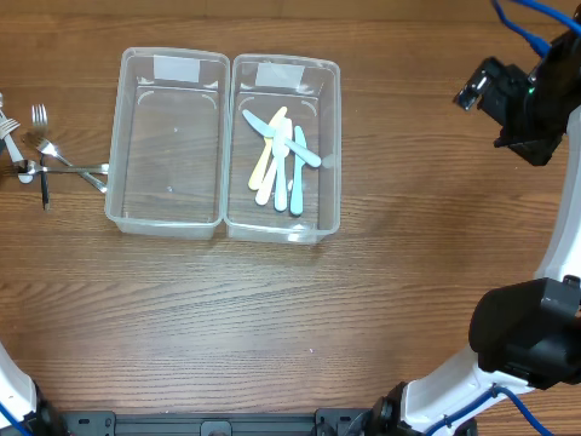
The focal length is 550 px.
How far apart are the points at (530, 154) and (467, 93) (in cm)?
10.8
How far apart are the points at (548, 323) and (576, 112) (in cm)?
20.5
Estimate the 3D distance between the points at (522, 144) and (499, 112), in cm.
5.3
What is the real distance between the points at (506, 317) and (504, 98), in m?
0.31
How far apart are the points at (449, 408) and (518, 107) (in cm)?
35.2
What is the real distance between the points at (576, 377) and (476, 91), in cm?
35.3
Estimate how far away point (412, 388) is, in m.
0.69
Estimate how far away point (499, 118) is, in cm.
66.2
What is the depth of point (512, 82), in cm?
66.2
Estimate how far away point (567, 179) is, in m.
0.51
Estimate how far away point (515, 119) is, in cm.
65.0
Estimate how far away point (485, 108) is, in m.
0.66
